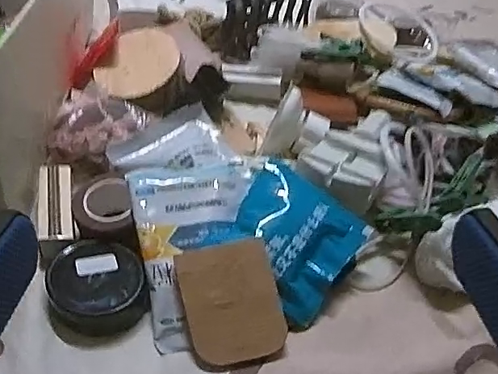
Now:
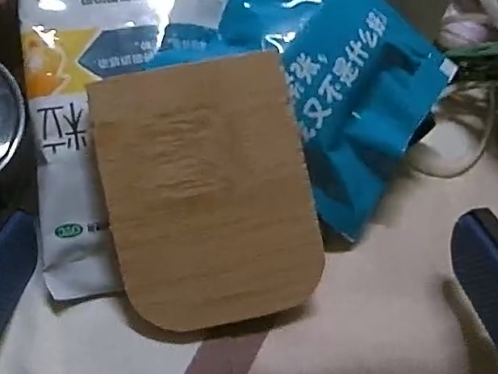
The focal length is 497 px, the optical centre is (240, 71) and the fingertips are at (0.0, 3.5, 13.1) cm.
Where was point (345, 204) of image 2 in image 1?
[300, 307]
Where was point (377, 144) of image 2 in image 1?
[319, 277]
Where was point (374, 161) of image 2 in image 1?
[318, 286]
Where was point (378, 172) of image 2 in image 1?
[320, 291]
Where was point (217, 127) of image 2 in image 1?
[234, 272]
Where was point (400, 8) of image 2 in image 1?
[339, 198]
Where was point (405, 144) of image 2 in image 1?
[334, 276]
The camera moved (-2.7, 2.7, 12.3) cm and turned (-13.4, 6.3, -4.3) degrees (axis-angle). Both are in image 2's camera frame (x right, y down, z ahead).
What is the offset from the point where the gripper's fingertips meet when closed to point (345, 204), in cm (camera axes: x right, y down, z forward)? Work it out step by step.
Match in image 1: (300, 307)
Lens distortion: significant, but it mostly cancels in the depth
With the camera's turn undone = (300, 307) rotated by (13.4, -6.3, 4.3) degrees = (230, 177)
Shift in x = 230 - 345 = -115 px
Pixels from centre = 230 - 240 = -10 px
Depth = (focal length × move right - pixels from centre × move ahead) / shift = (497 × (-2.7) - (-10) × 12.3) / (-115) = (-1341.9 - (-123)) / (-115) = -1218.9 / (-115) = 10.6 cm
Right of the camera ≈ 2.3 cm
Down from the camera ≈ 3.0 cm
Offset = (right, down, depth) - fingertips = (2.3, 3.0, 10.6) - (0.0, 3.5, 13.1) = (2.3, -0.5, -2.5) cm
Is that point where the fingertips would close? maybe
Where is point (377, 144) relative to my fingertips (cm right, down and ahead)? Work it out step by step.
Match in image 1: (319, 277)
Lens distortion: significant, but it mostly cancels in the depth
With the camera's turn undone = (319, 277) rotated by (13.4, -6.3, 4.3) degrees = (250, 152)
Shift in x = 250 - 377 = -127 px
Pixels from centre = 250 - 240 = 10 px
Depth = (focal length × move right - pixels from centre × move ahead) / shift = (497 × (-2.7) - 10 × 12.3) / (-127) = (-1341.9 - 123) / (-127) = -1464.9 / (-127) = 11.5 cm
Right of the camera = (x - centre x) × depth / focal length = (377 - 240) × 11.5 / 497 = 3.2 cm
Down from the camera = (y - centre y) × depth / focal length = (144 - 71) × 11.5 / 497 = 1.7 cm
Offset = (right, down, depth) - fingertips = (3.2, 1.7, 11.5) - (0.0, 3.5, 13.1) = (3.2, -1.8, -1.6) cm
Is that point where the fingertips would close? no
